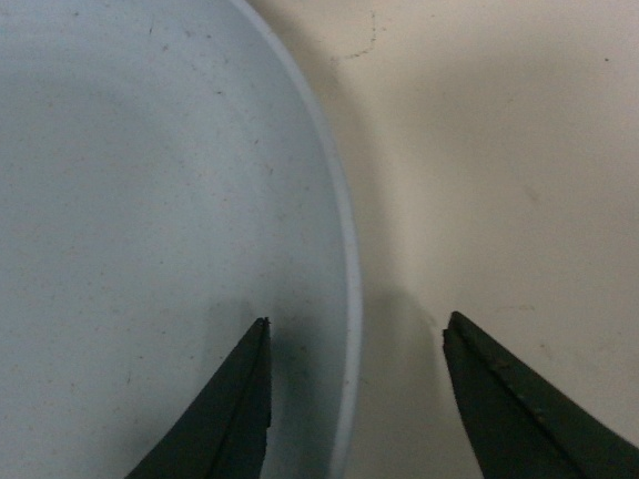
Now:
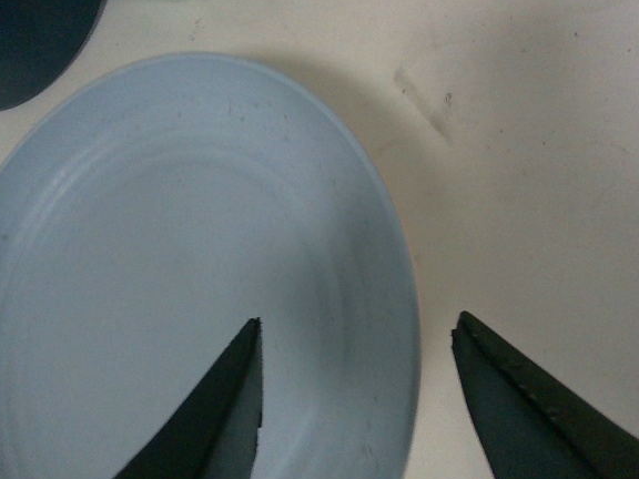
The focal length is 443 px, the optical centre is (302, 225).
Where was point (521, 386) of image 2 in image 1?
on the gripper
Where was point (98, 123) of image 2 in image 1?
out of view
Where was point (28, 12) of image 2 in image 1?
out of view
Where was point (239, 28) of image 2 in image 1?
out of view
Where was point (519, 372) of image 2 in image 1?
on the gripper
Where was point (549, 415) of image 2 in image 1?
on the gripper
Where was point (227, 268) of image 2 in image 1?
out of view
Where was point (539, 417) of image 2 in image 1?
on the gripper
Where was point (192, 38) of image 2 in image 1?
out of view
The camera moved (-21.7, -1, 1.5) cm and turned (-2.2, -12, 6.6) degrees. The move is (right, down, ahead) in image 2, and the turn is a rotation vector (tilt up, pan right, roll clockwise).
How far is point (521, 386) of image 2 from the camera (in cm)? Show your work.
Match in image 1: it moves with the camera, so can't triangulate
Estimated depth ≈ 7.4 cm
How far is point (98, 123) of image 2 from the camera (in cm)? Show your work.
Match in image 1: out of view, so can't triangulate
Estimated depth ≈ 21.8 cm
